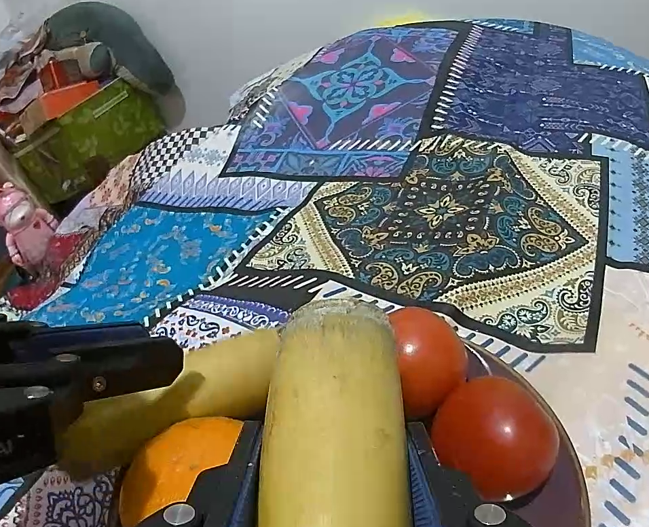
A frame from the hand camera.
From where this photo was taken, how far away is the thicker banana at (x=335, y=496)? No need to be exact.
8 cm.
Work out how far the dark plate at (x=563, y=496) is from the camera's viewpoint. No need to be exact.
12 cm.
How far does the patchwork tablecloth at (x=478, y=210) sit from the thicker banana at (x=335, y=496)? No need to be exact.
23 cm.
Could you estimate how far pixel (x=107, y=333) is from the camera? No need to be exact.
15 cm.
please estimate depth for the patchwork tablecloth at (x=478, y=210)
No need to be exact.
27 cm.
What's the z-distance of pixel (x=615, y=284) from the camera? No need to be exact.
21 cm.
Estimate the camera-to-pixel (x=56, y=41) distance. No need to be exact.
121 cm.
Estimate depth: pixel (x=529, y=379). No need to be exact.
18 cm.
